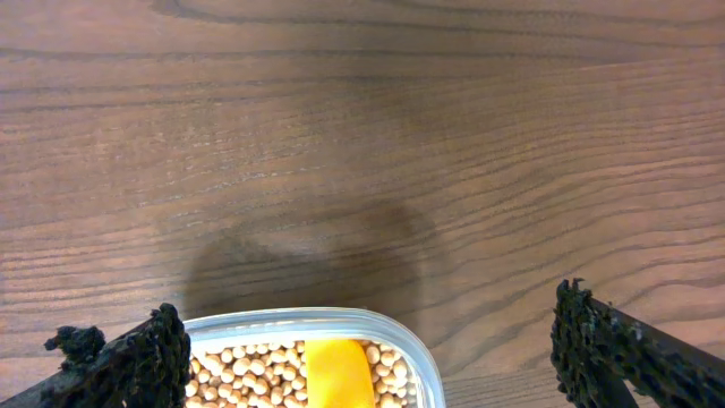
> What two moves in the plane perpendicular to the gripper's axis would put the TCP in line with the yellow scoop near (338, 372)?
It's 1.0 centimetres left and 6.8 centimetres down in the gripper's frame.
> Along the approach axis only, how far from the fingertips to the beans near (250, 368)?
It's 5.5 centimetres.
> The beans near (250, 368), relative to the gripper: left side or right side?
Should be left.
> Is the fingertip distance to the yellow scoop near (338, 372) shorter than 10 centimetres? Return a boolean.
True
